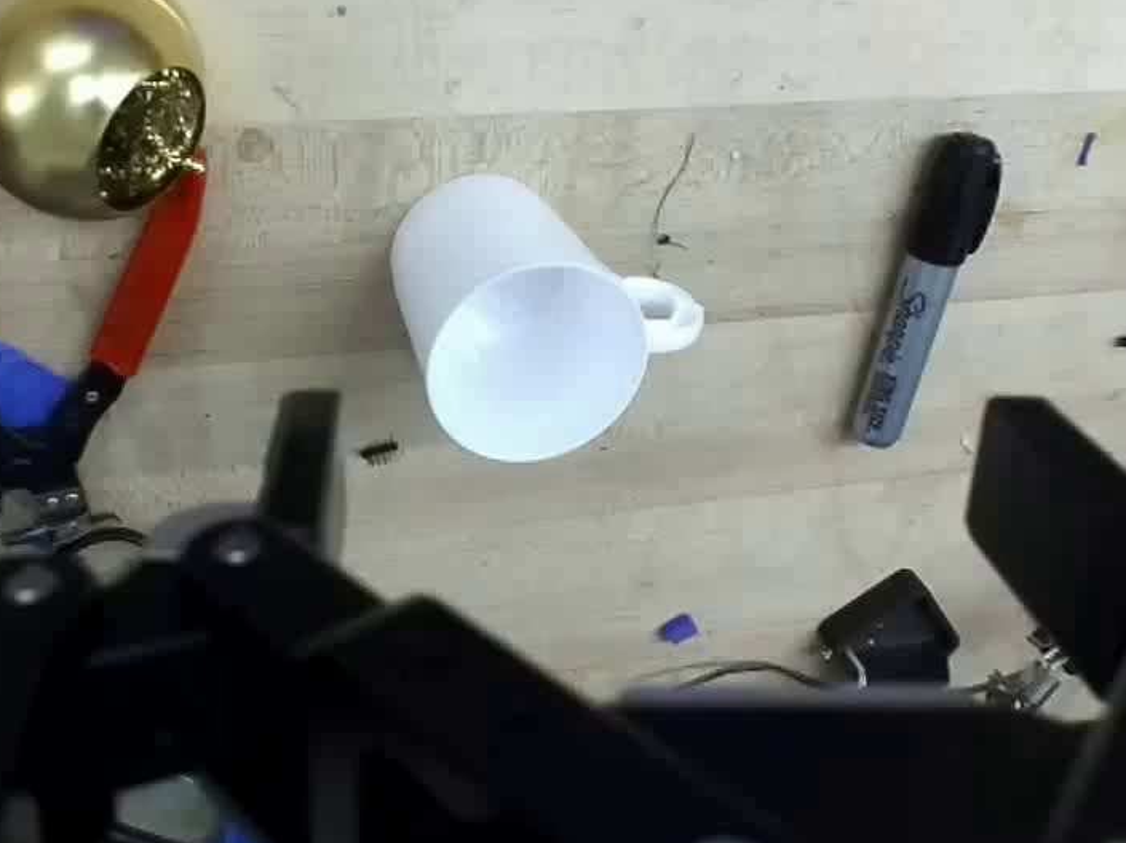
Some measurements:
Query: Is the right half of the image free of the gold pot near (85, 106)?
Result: yes
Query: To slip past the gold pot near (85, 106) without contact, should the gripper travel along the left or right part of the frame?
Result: right
